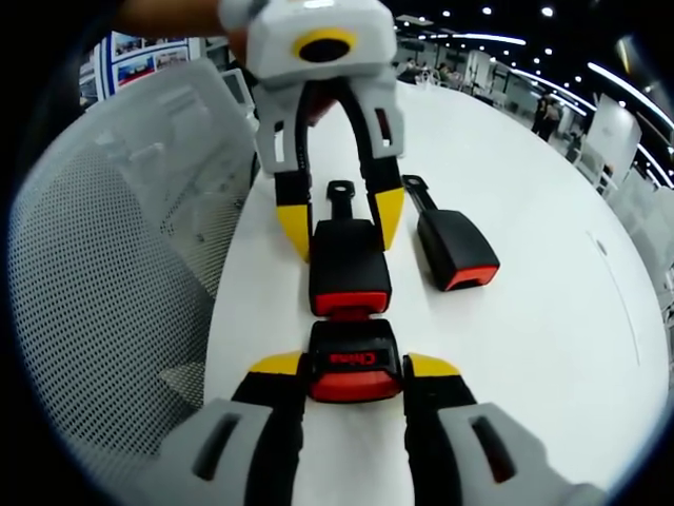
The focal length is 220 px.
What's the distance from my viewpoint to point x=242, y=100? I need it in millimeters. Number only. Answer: 1149
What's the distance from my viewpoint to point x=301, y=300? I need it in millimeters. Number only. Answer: 152
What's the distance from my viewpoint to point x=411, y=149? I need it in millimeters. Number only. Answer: 311
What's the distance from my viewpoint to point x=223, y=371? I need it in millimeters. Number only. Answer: 116
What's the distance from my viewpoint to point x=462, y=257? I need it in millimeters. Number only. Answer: 141
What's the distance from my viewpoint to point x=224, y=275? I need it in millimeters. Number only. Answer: 161
